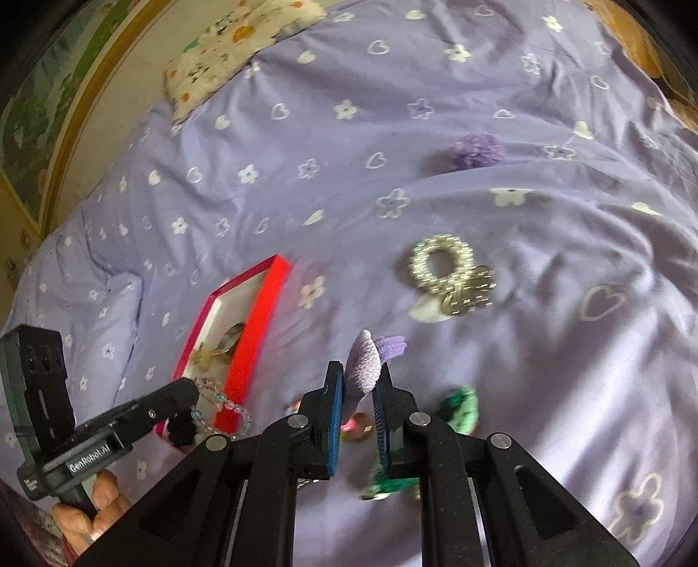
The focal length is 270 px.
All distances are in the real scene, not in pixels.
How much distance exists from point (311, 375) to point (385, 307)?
0.09 metres

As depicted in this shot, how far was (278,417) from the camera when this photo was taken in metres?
0.22

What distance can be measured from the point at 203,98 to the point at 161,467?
2.518 feet

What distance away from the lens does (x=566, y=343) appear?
0.13 m

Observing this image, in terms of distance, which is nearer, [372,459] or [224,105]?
[372,459]

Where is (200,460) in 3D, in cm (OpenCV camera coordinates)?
(-4.4, 4.6, 5.7)

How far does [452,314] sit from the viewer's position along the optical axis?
0.655 feet

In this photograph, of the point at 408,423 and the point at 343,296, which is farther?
the point at 343,296

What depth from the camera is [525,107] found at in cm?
30.1

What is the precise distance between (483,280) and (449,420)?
0.382 ft

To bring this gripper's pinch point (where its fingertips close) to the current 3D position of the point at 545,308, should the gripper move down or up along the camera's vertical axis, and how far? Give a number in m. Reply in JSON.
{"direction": "up", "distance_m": 0.030}

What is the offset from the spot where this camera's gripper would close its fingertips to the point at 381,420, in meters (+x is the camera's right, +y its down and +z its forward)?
(0.008, 0.004, -0.046)

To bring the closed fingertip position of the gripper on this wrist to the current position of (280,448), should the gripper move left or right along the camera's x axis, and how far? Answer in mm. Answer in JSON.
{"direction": "left", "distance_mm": 22}

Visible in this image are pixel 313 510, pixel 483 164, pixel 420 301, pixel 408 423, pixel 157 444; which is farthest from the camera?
pixel 157 444

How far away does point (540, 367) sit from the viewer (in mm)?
134

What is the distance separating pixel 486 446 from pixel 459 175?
29.8cm

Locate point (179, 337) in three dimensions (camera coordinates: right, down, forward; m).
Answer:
(-0.368, 0.080, 0.474)

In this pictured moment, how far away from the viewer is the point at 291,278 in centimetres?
35.7

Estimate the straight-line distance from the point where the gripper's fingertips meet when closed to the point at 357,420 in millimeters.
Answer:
74

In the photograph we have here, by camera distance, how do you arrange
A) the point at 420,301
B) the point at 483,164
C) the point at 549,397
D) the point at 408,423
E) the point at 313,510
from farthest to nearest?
the point at 483,164
the point at 420,301
the point at 313,510
the point at 549,397
the point at 408,423

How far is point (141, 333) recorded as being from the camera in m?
0.64

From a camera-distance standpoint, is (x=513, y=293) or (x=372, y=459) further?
(x=513, y=293)

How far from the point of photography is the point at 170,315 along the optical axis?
562 millimetres

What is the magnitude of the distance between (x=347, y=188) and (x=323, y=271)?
17.2 centimetres

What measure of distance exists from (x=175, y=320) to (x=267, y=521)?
634mm

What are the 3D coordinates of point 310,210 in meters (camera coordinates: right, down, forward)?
(-0.073, -0.147, 0.425)

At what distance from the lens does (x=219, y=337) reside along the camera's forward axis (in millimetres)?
393
